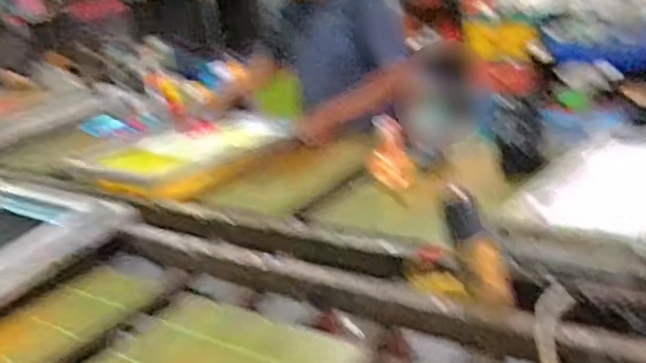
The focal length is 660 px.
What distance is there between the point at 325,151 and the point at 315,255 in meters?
0.71

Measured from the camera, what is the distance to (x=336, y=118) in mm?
2407

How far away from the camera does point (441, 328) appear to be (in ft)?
3.41

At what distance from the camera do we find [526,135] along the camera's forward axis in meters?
1.72

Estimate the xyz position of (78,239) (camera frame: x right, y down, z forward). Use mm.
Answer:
(-542, 128, 1456)

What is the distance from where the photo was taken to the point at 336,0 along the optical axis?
2.49 meters

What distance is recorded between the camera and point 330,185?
2.03m

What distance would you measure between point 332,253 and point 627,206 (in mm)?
699

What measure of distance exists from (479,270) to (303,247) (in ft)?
1.63

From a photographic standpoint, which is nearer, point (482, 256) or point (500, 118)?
point (482, 256)

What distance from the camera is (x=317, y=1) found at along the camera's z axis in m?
2.52

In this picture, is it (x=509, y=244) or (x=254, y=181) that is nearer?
(x=509, y=244)

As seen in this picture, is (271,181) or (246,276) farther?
(271,181)

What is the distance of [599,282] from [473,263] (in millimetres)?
198

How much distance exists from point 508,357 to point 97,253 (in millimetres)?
927

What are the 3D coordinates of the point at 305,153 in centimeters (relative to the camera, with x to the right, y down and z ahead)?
(-5.5, -8.9, 208.4)

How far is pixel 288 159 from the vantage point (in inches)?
81.48

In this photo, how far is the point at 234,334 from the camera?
3.976ft

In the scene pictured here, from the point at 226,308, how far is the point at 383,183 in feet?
2.08

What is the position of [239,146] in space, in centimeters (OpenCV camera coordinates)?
(-26.3, -11.0, 206.7)

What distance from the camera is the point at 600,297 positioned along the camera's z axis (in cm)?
102.9

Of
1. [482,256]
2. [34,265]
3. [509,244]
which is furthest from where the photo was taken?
[34,265]

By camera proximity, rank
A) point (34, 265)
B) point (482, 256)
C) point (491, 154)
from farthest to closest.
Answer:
point (491, 154) > point (34, 265) > point (482, 256)
